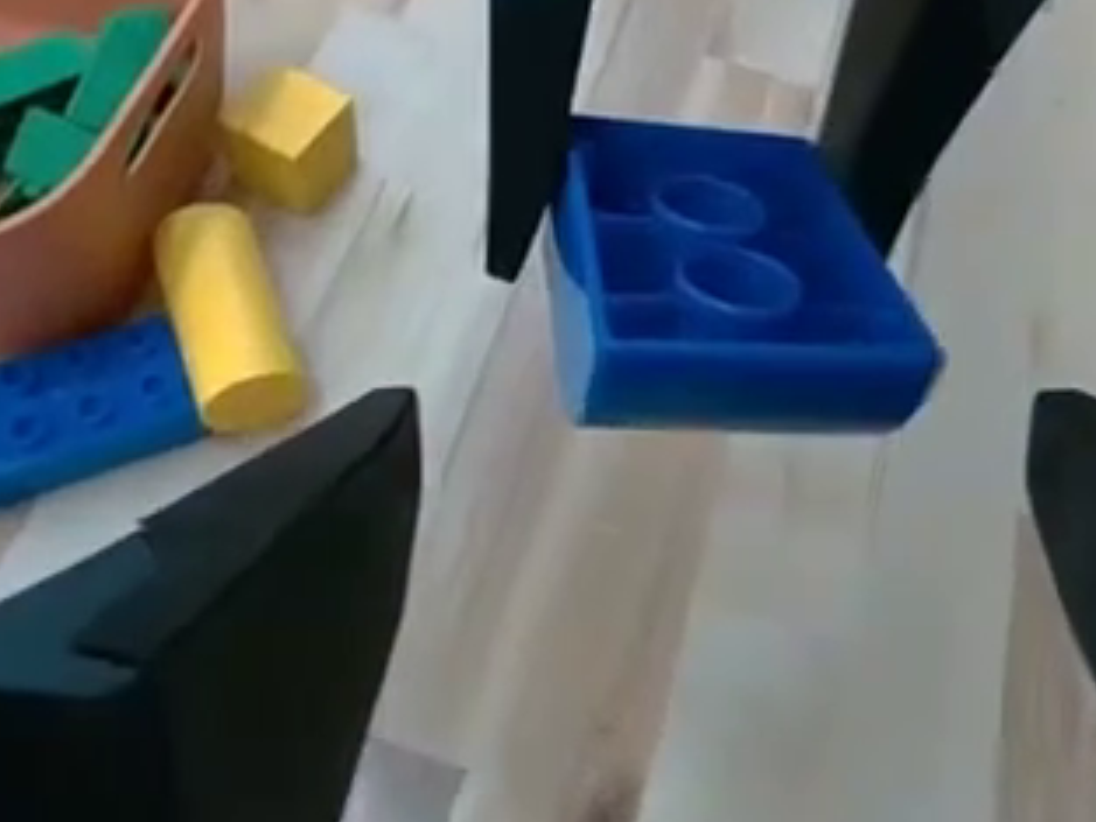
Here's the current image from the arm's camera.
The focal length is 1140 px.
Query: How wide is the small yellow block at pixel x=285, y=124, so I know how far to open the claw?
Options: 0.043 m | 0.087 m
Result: 0.043 m
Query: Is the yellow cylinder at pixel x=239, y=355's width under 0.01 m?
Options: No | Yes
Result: No
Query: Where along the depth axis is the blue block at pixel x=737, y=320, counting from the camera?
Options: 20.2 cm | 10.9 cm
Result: 10.9 cm
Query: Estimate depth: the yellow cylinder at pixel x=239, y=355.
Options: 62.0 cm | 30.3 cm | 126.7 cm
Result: 30.3 cm
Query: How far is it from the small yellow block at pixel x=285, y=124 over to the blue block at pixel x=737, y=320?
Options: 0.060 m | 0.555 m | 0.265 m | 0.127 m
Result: 0.265 m
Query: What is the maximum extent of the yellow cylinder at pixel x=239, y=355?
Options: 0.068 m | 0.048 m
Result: 0.068 m
